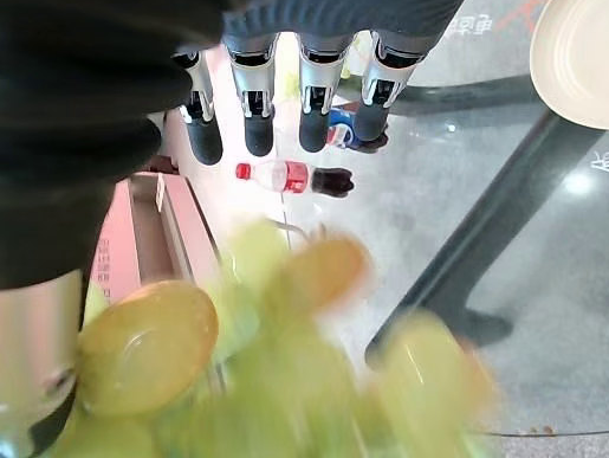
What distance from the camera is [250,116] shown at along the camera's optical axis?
0.178 metres

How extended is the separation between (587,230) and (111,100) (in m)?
0.481

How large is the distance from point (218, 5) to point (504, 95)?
1.683ft

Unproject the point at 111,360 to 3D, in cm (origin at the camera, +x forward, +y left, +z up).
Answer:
(6.8, 3.6, -2.5)

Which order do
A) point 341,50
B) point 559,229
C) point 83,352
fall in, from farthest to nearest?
1. point 559,229
2. point 341,50
3. point 83,352

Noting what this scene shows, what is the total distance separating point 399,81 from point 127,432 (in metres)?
0.150

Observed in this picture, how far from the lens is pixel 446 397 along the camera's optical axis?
73mm

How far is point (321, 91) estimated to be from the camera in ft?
0.561

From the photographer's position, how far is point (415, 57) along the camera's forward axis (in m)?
0.139

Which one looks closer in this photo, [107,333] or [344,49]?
[107,333]

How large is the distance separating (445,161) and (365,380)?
0.526 meters

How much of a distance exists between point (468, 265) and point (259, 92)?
0.439 metres

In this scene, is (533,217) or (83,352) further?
(533,217)

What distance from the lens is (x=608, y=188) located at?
0.390 meters

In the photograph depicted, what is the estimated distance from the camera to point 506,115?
477 mm

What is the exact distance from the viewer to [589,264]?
1.400ft

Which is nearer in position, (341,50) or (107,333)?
(107,333)

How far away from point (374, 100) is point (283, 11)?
9.1 centimetres

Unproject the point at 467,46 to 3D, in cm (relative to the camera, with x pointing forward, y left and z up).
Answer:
(52.9, -22.5, 25.1)

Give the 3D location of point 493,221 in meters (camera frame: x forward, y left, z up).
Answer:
(0.483, -0.238, 0.009)

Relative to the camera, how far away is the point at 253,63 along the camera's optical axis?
5.64 inches

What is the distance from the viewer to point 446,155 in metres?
0.545

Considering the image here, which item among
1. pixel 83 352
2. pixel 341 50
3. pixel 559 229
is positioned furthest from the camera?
pixel 559 229
